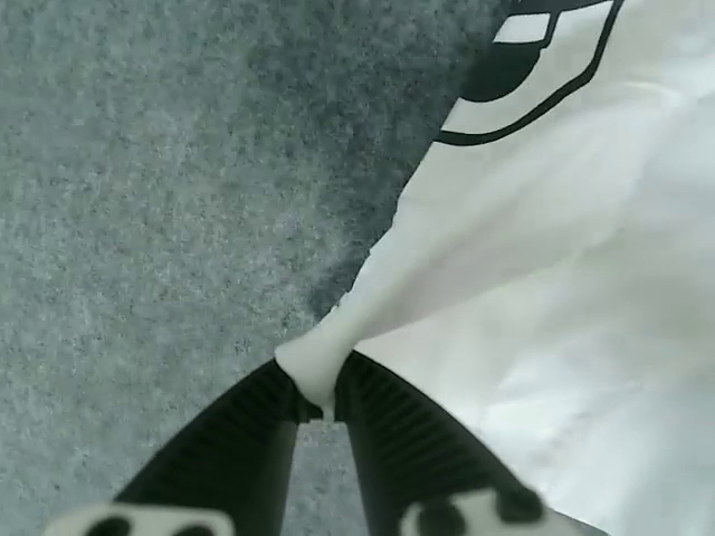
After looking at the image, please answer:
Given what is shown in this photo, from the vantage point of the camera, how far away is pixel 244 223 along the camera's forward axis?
0.774 feet

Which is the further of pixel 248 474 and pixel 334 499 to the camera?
pixel 334 499

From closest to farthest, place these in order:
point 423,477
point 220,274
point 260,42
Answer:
point 423,477, point 260,42, point 220,274

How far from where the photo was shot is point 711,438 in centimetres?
18.7

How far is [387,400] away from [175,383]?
18.9cm

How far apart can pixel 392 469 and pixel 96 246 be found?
222 mm

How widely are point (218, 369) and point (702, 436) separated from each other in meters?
0.211

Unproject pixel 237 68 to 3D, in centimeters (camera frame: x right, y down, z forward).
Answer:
(-5.0, -8.6, 21.7)

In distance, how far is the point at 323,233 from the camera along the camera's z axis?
0.748 ft

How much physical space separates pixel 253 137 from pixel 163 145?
0.147 feet

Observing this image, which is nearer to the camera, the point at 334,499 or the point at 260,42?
the point at 260,42

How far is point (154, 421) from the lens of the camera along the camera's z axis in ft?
0.904

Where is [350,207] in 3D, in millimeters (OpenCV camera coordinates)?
(-2, -27, 222)

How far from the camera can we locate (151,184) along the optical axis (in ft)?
0.792

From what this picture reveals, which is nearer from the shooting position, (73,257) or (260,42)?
(260,42)

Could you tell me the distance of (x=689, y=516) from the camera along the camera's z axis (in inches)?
7.97

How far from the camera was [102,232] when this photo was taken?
0.837 feet

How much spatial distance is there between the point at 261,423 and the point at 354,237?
134 mm

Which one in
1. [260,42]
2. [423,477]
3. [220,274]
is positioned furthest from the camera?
[220,274]

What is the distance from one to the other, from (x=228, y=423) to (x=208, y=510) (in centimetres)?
2.3

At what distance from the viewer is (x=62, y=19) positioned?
0.758ft

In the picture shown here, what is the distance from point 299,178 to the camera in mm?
224

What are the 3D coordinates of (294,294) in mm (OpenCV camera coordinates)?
(-29, 12, 238)
